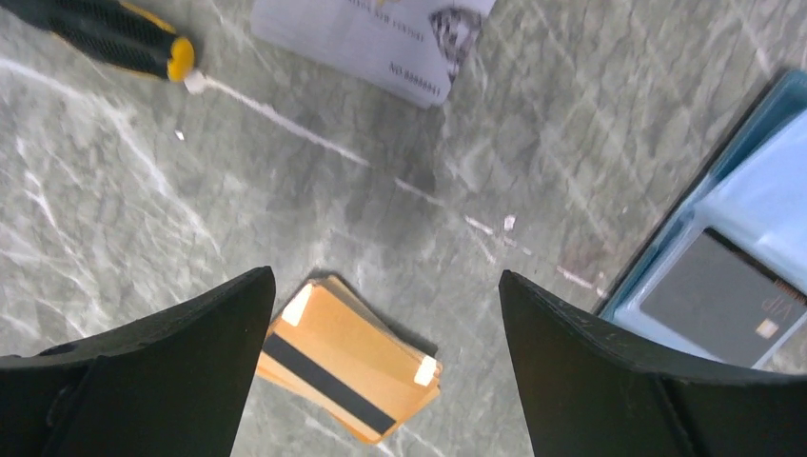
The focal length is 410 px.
As the camera sees it, on which side, right or left, is the black-and-yellow screwdriver at (113,30) free to be touched without a sideways swipe also catching the grey VIP card at (718,299)?
Answer:
left
After a left-right flip of the image, is the black-and-yellow screwdriver at (113,30) to the right or left of the grey VIP card at (718,299)?
Answer:
right
